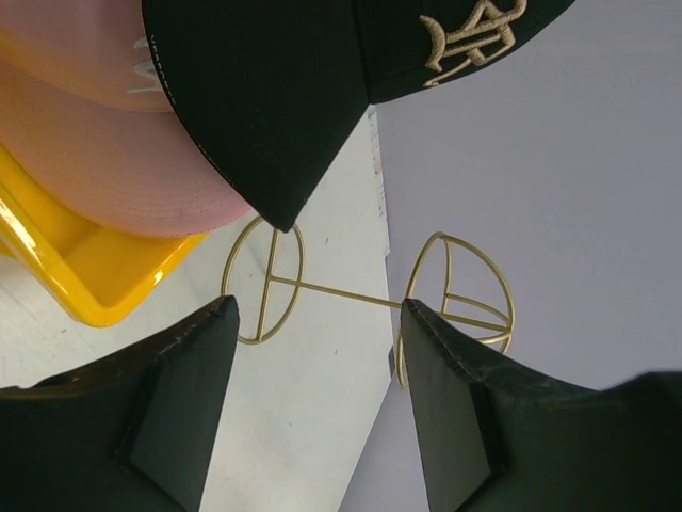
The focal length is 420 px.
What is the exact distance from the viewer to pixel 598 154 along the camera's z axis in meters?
0.544

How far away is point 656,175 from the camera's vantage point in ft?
1.732

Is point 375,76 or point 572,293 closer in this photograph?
point 375,76

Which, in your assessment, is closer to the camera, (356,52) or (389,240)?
(356,52)

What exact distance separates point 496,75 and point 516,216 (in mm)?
226

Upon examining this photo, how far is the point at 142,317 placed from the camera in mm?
316

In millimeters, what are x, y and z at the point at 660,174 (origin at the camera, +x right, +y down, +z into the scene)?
(416, -109, 526)

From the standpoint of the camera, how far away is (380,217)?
2.463 ft

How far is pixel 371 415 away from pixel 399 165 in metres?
0.563

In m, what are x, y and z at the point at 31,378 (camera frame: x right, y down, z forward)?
(-0.182, 0.071, 0.250)

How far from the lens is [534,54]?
0.500 m

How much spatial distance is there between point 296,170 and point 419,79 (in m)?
0.070

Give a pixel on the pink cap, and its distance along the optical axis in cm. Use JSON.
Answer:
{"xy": [118, 160], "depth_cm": 21.6}

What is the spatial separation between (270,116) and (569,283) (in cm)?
70.3

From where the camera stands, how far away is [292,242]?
1.612ft

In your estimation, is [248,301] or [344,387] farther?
[344,387]

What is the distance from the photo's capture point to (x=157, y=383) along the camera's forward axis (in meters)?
0.084

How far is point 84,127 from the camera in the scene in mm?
202
